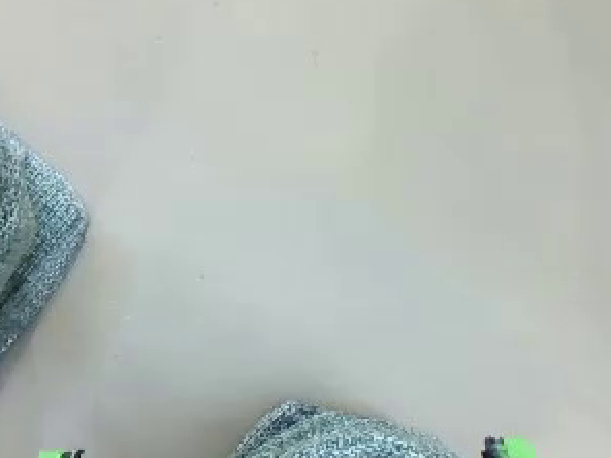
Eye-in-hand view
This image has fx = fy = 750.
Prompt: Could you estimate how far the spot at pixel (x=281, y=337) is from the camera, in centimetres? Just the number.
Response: 26.8

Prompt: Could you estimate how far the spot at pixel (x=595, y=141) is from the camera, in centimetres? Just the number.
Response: 31.0

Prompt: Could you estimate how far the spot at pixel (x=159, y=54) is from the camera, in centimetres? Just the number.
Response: 27.8

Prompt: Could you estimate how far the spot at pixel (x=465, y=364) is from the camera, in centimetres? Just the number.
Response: 28.0

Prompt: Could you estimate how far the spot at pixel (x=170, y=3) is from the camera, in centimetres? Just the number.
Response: 28.3

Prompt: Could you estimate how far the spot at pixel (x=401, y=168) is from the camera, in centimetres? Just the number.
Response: 28.9

